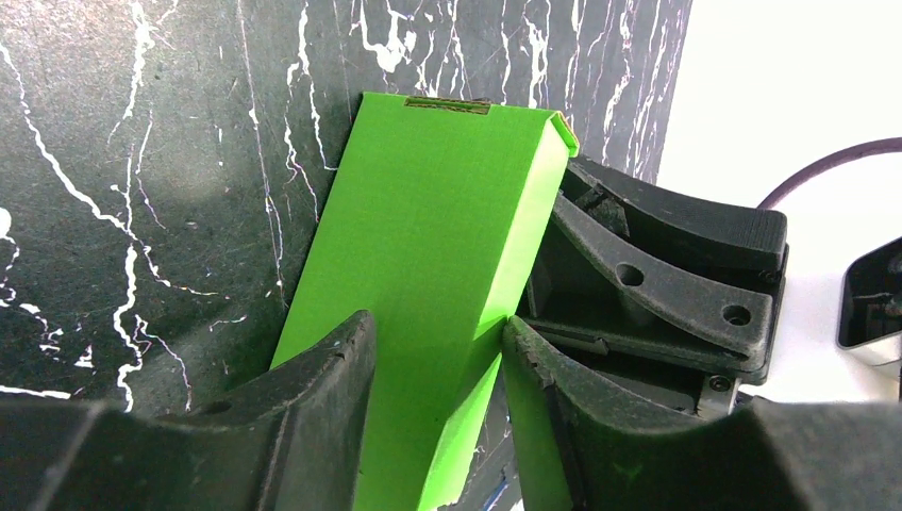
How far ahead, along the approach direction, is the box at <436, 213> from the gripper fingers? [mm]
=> roughly 24 mm
